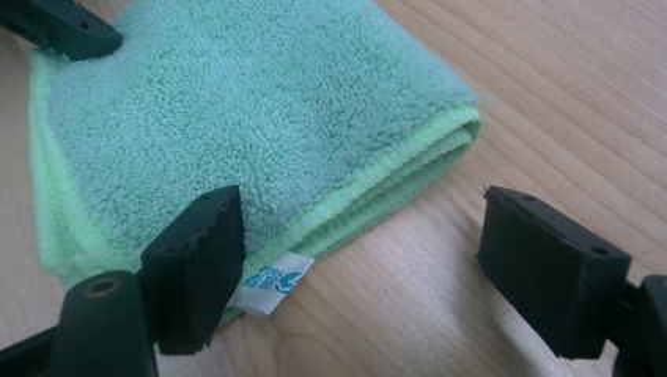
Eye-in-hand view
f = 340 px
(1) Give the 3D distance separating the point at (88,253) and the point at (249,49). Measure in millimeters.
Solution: 74 millimeters.
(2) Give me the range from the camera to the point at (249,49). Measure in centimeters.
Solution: 10.8 centimeters.
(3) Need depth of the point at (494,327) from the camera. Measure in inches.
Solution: 3.7 inches.
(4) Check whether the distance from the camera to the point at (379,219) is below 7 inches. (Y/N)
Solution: Y.
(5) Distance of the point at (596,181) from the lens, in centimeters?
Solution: 11.2 centimeters.
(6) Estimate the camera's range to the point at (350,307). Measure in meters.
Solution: 0.100 meters.
